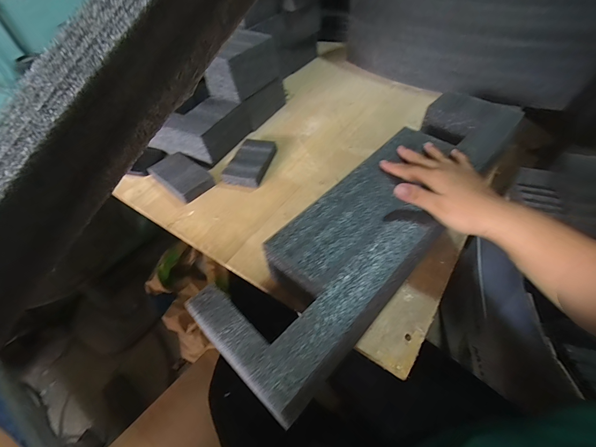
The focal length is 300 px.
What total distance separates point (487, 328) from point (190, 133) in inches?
32.60

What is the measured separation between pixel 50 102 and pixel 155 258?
1.155 m

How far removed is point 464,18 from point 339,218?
1.890 ft

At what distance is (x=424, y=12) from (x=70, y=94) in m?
0.811

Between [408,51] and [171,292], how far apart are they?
39.56 inches

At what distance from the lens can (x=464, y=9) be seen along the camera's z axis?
0.623 meters

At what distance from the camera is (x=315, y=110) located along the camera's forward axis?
2.526 ft

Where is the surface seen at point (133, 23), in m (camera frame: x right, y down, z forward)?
(-0.075, -0.091, 0.136)

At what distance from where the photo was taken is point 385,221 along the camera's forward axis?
40.0 cm

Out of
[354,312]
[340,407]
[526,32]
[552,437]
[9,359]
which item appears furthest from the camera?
[9,359]

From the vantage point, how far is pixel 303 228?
395 millimetres

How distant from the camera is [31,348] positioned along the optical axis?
1.132m

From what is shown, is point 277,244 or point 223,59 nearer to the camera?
point 277,244

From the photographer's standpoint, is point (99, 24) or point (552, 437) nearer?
point (99, 24)

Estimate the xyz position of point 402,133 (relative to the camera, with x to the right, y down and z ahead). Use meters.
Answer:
(0.182, -0.158, 0.523)

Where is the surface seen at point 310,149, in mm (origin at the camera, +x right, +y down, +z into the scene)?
(26, -161, 652)

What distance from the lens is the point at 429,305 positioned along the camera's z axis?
16.06 inches

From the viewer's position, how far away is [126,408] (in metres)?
1.047

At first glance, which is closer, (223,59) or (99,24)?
(99,24)

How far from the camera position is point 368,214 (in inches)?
16.11

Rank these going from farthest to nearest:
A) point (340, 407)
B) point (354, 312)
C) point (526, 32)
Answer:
point (526, 32)
point (340, 407)
point (354, 312)

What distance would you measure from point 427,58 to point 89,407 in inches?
61.17

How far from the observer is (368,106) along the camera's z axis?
30.11 inches
